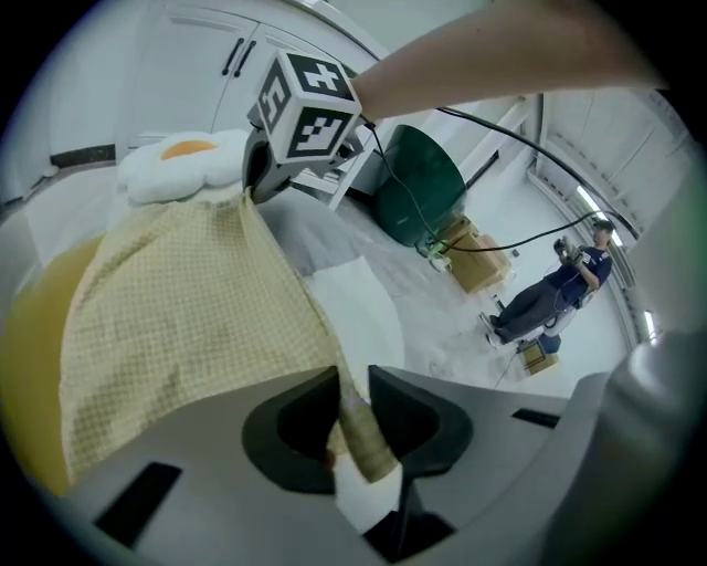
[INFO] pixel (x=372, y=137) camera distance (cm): 59
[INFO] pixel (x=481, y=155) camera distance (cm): 157
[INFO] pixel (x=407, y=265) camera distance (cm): 114
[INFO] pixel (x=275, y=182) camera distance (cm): 17
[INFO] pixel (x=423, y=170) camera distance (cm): 83
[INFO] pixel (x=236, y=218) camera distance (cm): 19
